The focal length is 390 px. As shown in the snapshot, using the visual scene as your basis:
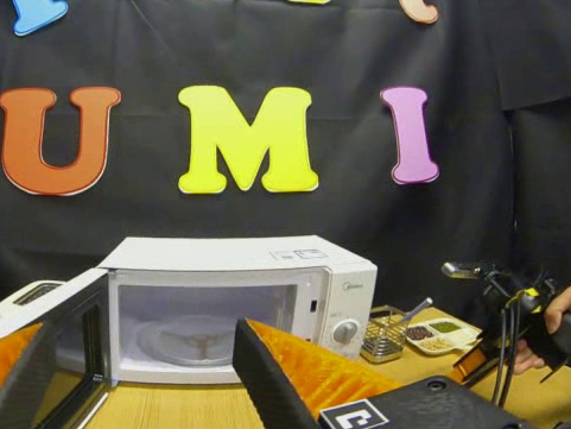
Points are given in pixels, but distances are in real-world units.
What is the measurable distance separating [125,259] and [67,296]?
0.165 meters

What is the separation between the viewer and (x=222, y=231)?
2.881 feet

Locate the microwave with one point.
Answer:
[238, 306]

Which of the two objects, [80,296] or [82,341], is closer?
[80,296]

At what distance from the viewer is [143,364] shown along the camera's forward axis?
1.798 ft

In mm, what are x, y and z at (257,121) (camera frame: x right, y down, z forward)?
(-64, -253, 897)

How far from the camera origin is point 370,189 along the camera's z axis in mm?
955

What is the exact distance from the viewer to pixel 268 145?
0.906 m

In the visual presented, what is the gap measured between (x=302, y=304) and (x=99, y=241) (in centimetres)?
51.0

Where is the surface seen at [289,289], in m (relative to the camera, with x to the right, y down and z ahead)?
(0.010, 0.128, 0.573)

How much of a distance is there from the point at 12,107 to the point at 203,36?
533 millimetres

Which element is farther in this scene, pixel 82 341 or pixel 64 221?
pixel 64 221

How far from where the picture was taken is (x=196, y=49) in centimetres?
85.1

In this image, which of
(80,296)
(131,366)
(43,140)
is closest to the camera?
(80,296)

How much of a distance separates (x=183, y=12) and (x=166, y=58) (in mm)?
164

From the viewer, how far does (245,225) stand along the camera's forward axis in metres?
0.893

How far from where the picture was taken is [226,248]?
2.103ft

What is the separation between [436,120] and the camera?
1.017 metres
